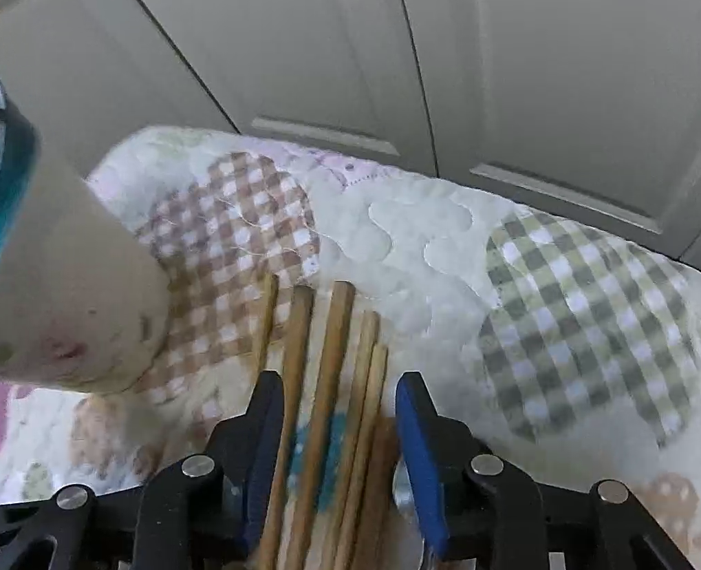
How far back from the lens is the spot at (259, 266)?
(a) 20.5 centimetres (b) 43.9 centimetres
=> (a)
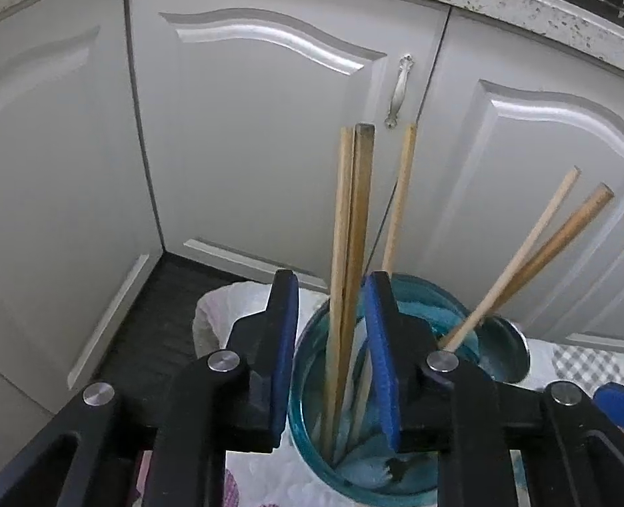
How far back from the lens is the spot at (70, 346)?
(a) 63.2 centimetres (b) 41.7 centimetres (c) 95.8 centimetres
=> (a)
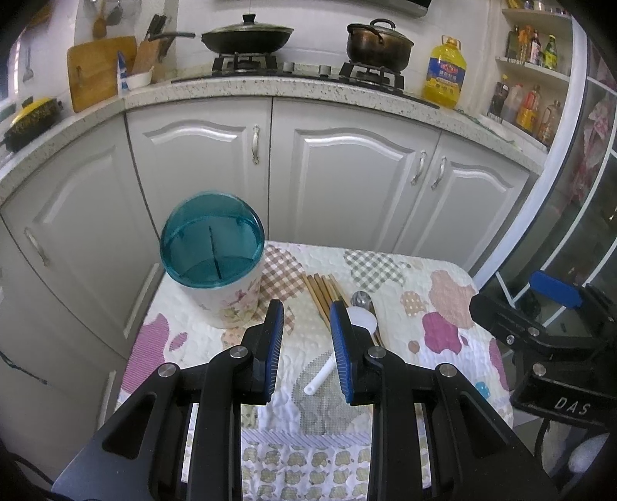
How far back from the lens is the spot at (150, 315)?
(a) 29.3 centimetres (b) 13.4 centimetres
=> (a)
